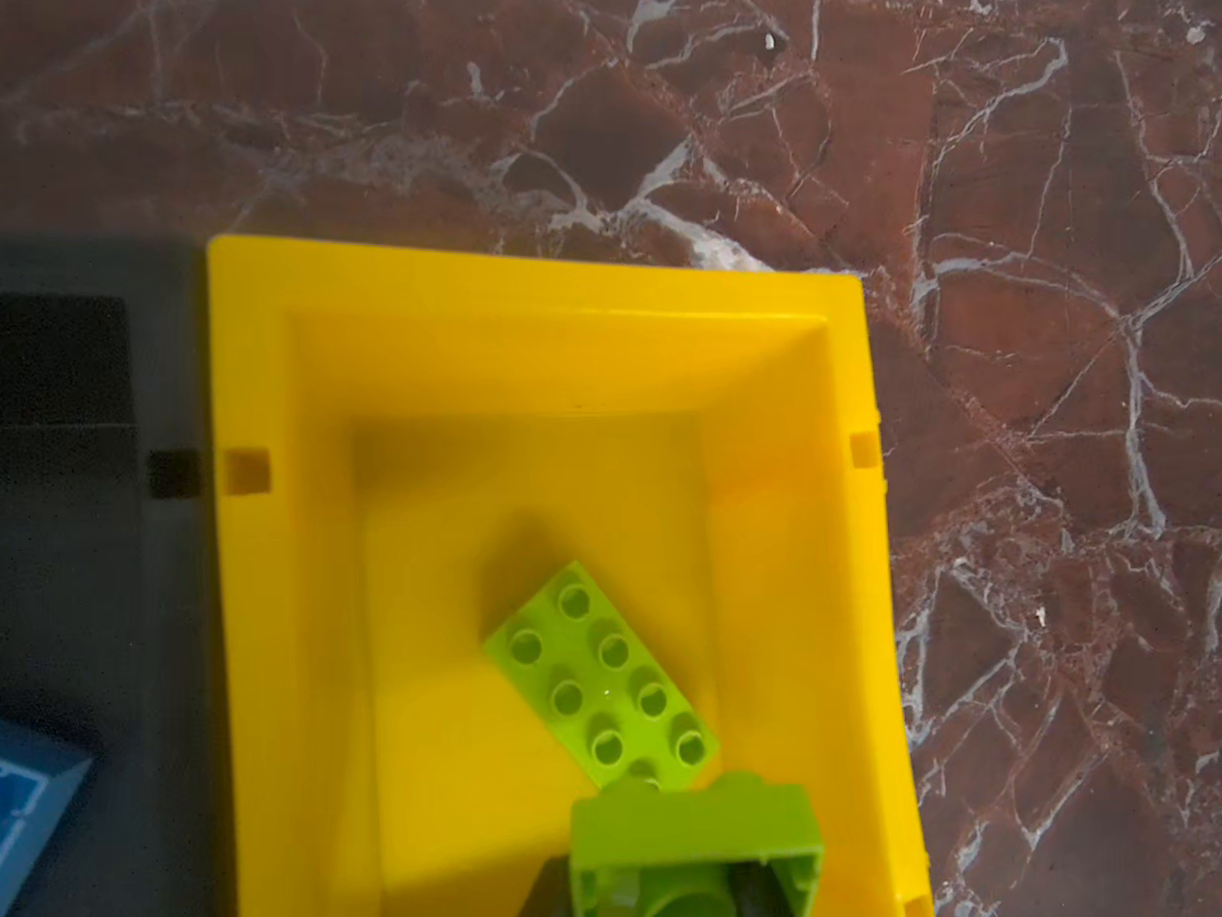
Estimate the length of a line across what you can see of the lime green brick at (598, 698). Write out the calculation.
Real size ~ 3.1 cm
Edges: (553, 734), (652, 656)
Size in the image = sqrt((652 - 553)**2 + (734 - 656)**2) = 126 px
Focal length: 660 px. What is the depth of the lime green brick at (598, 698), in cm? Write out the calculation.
Distance from the camera = focal length * real size / size in the image = 660 * 3.1 / 126 = 16.2 cm
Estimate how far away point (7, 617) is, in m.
0.15
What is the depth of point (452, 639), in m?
0.18
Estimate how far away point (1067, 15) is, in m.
0.27
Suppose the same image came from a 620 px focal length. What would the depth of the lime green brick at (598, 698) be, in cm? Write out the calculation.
Distance from the camera = focal length * real size / size in the image = 620 * 3.1 / 126 = 15.3 cm
